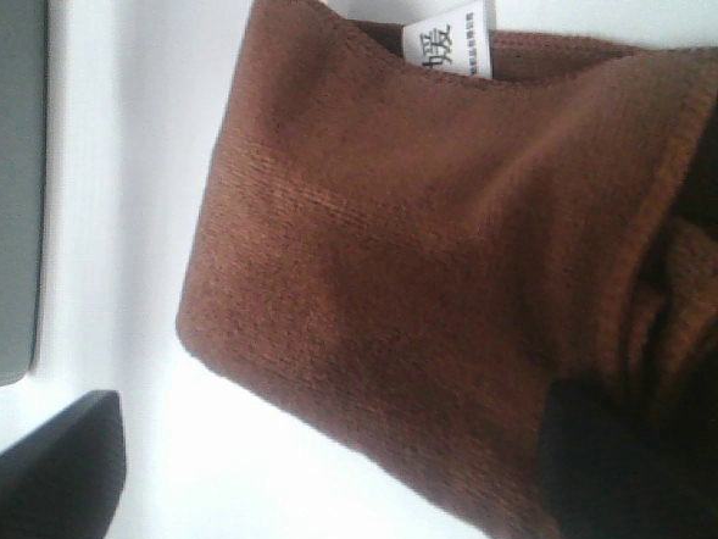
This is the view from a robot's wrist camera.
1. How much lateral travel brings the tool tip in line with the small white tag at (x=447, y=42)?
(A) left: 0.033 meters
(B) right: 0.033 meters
B
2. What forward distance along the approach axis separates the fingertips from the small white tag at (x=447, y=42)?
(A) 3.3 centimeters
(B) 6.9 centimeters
B
